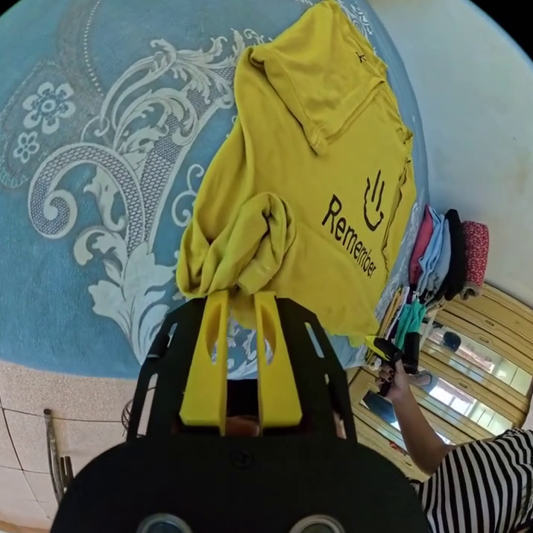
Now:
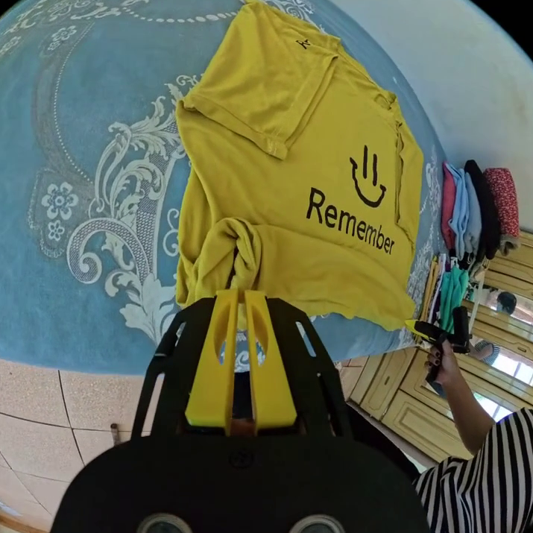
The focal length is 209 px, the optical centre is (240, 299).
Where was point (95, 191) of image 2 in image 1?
[103, 107]
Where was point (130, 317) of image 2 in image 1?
[102, 301]
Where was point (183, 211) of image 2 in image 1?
[210, 171]
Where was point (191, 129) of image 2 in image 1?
[250, 82]
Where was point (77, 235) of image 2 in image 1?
[53, 161]
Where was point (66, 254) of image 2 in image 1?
[29, 186]
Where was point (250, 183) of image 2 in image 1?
[286, 168]
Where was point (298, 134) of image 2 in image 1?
[337, 137]
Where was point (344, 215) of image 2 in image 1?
[349, 230]
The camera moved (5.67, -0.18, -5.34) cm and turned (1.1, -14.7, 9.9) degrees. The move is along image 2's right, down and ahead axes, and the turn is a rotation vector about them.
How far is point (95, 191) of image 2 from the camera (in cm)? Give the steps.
In image 1: (103, 107)
Lens distortion: too large to triangulate
Depth ≈ 15.9 cm
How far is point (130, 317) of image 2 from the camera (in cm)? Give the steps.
In image 1: (102, 301)
Lens distortion: too large to triangulate
Depth ≈ 20.9 cm
